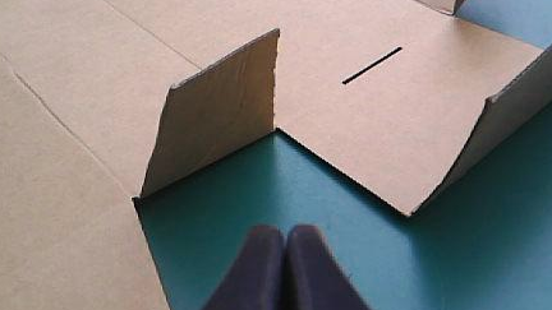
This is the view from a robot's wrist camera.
the box located at (x=317, y=21) distance from fingertips ... 15 inches.
